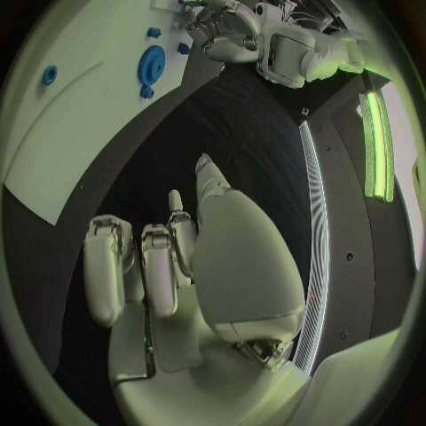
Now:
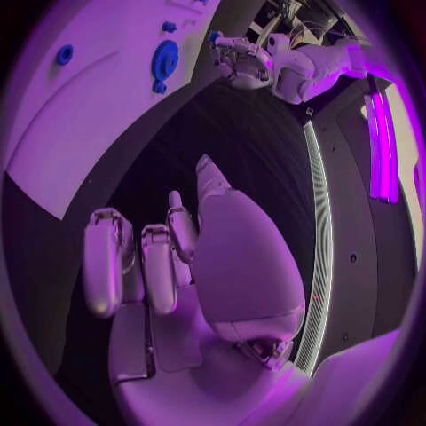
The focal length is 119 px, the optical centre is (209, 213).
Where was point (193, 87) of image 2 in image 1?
[183, 90]
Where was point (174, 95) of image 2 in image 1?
[163, 99]
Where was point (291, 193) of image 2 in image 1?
[286, 192]
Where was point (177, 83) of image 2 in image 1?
[166, 87]
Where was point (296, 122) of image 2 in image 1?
[292, 122]
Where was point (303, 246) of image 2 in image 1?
[298, 245]
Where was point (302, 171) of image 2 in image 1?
[297, 171]
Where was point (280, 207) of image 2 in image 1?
[275, 207]
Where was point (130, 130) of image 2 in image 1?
[120, 136]
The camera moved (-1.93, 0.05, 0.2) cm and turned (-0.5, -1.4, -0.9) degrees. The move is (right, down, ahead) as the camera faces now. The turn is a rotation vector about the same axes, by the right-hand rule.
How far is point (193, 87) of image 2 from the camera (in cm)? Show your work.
Same point in image 1: (183, 90)
Lens distortion: too large to triangulate
Depth ≈ 31.8 cm
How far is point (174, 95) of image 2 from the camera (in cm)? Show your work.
Same point in image 1: (163, 99)
Lens distortion: too large to triangulate
Depth ≈ 25.6 cm
